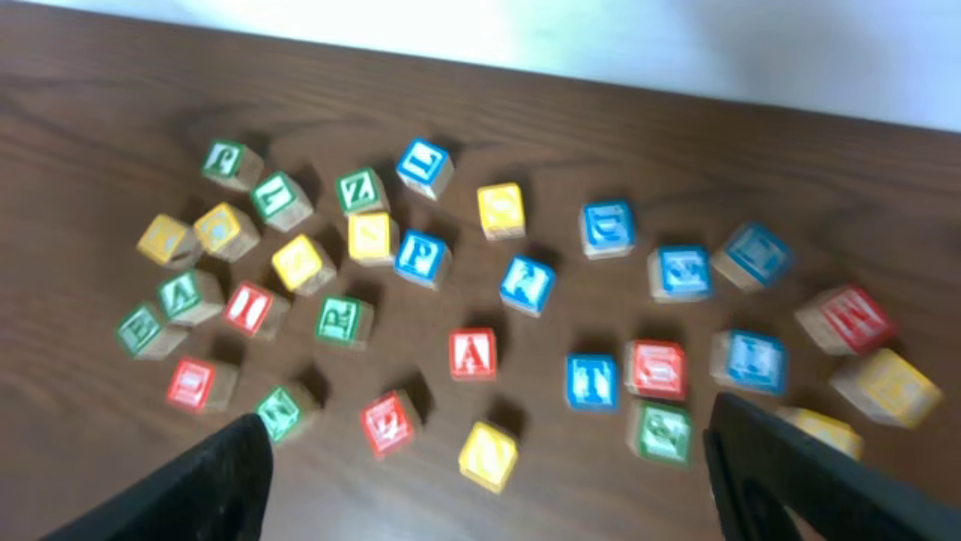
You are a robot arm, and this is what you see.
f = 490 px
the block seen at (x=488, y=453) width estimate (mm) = 33
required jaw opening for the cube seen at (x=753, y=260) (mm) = 39
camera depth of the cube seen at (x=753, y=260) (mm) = 316
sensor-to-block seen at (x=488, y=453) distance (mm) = 314
